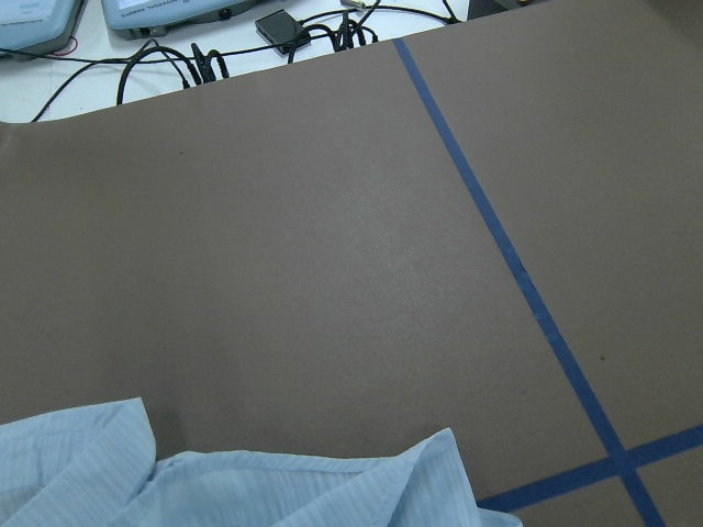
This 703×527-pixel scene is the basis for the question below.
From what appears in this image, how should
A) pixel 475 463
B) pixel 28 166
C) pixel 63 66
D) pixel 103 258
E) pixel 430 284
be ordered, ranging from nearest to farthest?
1. pixel 475 463
2. pixel 430 284
3. pixel 103 258
4. pixel 28 166
5. pixel 63 66

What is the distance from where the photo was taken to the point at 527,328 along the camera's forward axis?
32.5 centimetres

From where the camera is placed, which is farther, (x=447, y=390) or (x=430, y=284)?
(x=430, y=284)

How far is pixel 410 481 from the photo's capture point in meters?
0.274

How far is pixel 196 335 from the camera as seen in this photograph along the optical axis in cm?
33.7

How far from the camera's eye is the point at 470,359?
1.040 feet

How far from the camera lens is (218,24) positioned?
2.262 ft

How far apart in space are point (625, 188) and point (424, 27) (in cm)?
39.2

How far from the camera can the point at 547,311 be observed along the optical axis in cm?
33.1

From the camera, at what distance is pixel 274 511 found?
27.7 centimetres

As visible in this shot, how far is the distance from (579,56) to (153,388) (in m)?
0.446

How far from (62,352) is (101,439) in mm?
72

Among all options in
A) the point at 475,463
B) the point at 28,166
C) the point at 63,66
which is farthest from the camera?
the point at 63,66

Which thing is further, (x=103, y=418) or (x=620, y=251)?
(x=620, y=251)

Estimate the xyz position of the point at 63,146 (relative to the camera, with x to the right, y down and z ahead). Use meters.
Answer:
(-0.251, -0.100, 0.439)

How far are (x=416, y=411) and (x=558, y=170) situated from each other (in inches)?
8.60

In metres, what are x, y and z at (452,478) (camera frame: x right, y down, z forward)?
(0.054, 0.117, 0.275)

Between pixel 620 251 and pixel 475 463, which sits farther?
pixel 620 251

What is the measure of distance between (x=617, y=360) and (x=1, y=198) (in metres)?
0.473

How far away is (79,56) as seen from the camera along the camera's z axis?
26.60 inches

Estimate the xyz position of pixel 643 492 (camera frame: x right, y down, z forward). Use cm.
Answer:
(15.6, 12.4, 27.2)

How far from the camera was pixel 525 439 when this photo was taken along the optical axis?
11.43 inches

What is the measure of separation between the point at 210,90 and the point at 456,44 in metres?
0.233
